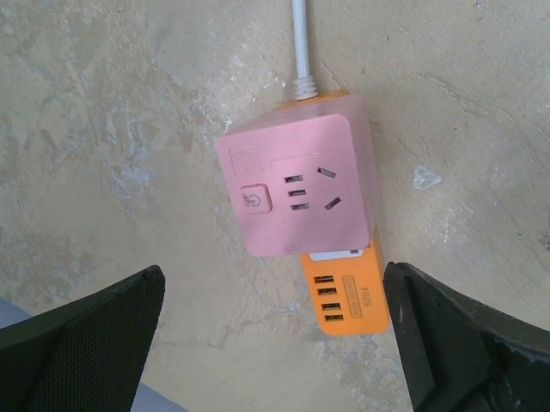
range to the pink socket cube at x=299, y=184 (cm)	15.3
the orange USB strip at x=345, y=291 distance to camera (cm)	23.8
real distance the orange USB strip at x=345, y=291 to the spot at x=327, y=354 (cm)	9.6
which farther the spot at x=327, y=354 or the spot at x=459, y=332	spot at x=327, y=354
